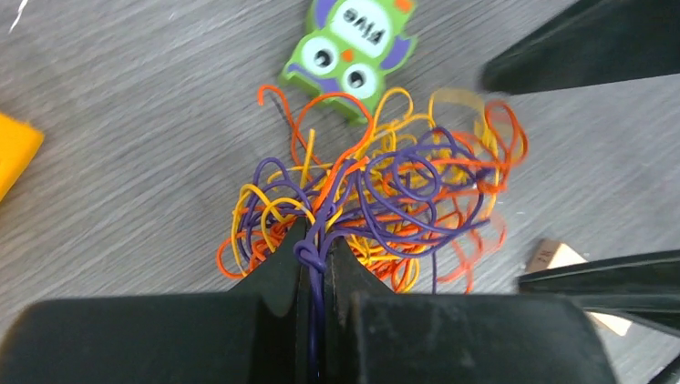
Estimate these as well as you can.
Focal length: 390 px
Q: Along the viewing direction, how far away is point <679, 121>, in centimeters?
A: 28.0 cm
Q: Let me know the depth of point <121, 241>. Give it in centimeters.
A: 18.1 cm
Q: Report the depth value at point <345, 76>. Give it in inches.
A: 7.5 in
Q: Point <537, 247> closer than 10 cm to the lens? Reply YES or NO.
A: NO
